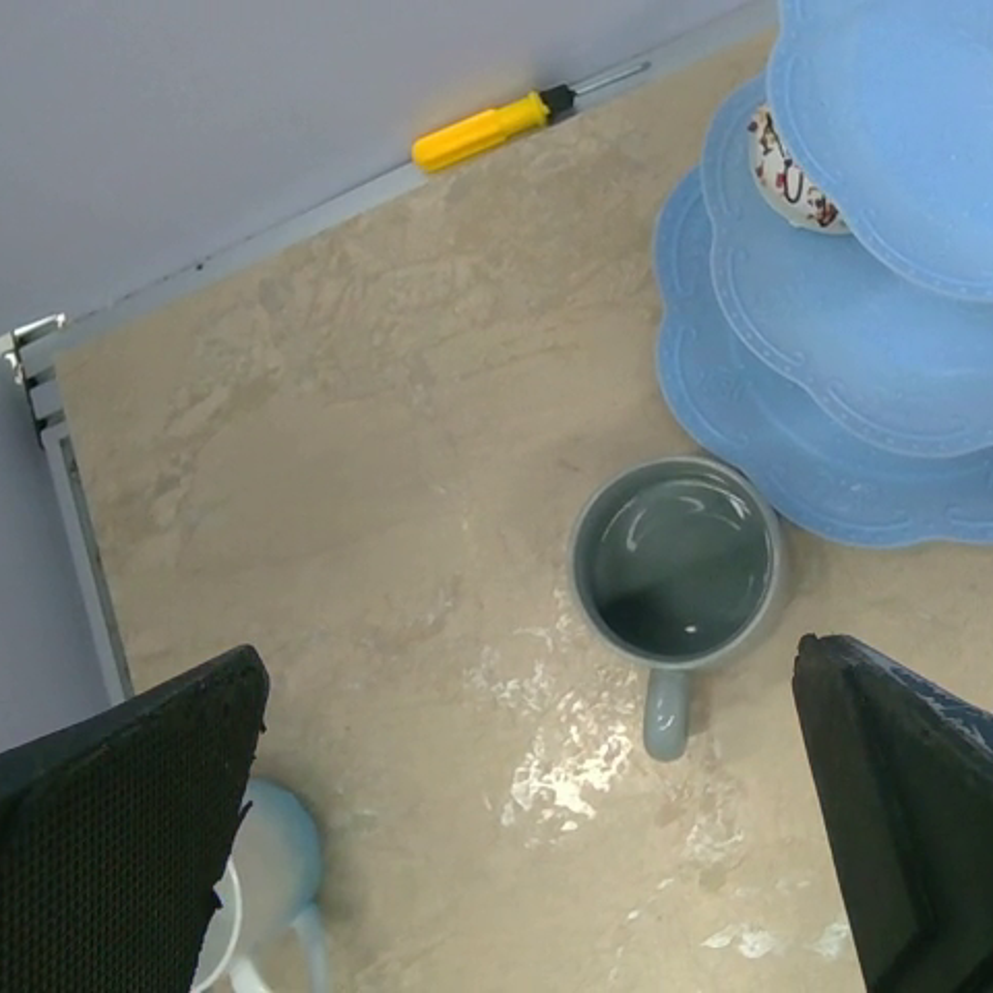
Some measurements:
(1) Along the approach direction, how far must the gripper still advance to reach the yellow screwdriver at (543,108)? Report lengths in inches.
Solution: Around 17.0 inches.
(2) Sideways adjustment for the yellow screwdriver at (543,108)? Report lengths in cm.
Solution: 1.9 centimeters left.
